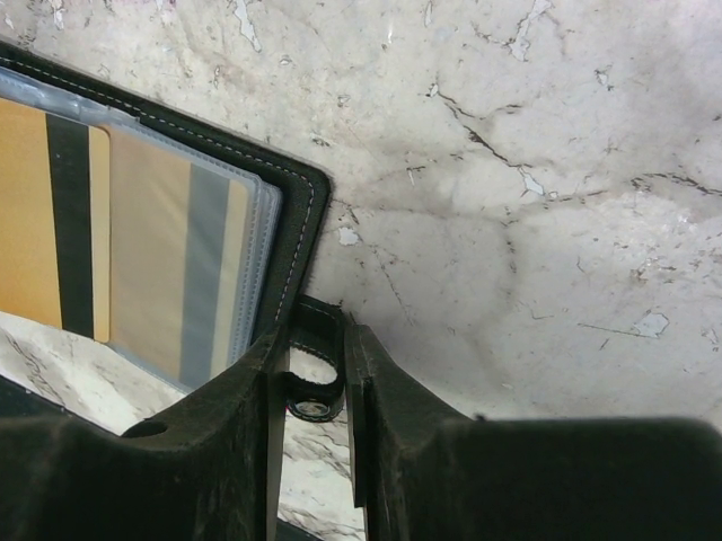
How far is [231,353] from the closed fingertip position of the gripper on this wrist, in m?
0.034

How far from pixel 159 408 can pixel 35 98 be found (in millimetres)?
130

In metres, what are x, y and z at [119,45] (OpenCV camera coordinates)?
(-0.066, -0.061, 0.129)

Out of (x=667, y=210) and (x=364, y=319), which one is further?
(x=364, y=319)

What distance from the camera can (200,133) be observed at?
0.432ft

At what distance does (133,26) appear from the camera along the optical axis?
126mm

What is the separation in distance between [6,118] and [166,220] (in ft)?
0.180

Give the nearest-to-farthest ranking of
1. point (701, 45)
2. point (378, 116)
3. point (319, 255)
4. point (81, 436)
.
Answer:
point (81, 436)
point (701, 45)
point (378, 116)
point (319, 255)

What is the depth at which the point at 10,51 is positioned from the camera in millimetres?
137

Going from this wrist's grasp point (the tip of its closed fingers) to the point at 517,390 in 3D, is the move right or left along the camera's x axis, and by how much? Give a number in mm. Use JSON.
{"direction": "right", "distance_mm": 60}

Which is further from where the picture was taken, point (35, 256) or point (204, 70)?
point (35, 256)

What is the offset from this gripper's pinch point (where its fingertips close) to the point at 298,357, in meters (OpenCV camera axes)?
(-0.008, 0.010, 0.014)

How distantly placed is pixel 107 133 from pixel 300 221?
0.060 metres

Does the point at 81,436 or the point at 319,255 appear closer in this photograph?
the point at 81,436

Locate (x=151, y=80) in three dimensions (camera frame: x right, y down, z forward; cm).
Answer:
(-5.8, -5.2, 13.2)

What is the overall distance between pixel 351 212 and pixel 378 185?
0.011 meters

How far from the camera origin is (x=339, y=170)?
13.0 cm

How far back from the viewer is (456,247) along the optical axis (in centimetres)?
13.2

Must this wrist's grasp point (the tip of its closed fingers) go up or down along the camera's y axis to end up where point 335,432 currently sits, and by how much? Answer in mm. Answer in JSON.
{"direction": "down", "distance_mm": 41}

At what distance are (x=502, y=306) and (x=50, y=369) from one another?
0.656ft

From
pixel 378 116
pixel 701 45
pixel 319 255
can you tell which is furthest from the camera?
pixel 319 255

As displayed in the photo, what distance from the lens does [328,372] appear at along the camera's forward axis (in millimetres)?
164

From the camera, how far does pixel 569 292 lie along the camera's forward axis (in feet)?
0.424

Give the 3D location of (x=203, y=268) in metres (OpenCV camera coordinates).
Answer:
(-0.048, 0.000, 0.147)

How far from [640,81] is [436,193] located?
0.161ft

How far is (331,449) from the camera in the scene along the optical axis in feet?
0.614

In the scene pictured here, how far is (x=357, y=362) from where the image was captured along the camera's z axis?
0.110 metres
